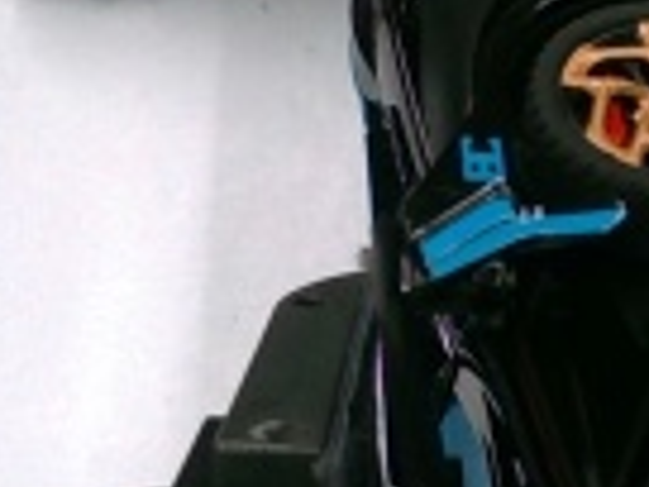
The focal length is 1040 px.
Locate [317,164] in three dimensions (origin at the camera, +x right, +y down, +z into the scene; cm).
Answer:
(-0.1, -1.2, 16.7)

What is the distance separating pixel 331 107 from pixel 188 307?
0.045 metres

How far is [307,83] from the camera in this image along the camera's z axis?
0.180m

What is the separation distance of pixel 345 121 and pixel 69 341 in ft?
0.185

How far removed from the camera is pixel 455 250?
74 millimetres

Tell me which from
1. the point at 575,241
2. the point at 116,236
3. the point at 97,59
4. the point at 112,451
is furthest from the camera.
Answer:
the point at 97,59

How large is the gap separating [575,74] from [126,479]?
0.286 feet

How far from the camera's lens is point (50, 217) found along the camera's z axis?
16.6cm

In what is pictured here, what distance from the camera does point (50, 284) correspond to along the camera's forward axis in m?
0.157

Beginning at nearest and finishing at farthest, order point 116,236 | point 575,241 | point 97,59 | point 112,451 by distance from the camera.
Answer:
1. point 575,241
2. point 112,451
3. point 116,236
4. point 97,59

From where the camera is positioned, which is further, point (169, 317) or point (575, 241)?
point (169, 317)

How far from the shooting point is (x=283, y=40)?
0.617 feet

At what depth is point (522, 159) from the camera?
0.071 metres

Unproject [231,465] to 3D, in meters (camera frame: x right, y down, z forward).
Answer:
(-0.006, 0.015, 0.070)

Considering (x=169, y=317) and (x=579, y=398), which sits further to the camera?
(x=169, y=317)

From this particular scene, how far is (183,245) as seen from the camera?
6.27 inches

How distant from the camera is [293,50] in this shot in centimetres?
18.6

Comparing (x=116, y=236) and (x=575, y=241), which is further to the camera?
(x=116, y=236)

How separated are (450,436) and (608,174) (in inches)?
1.18

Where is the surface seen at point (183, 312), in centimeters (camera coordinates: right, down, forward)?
(-2.0, 1.0, 15.1)

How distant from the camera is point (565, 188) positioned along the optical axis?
0.068 metres

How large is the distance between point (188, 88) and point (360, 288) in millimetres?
97

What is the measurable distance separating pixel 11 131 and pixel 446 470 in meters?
0.118
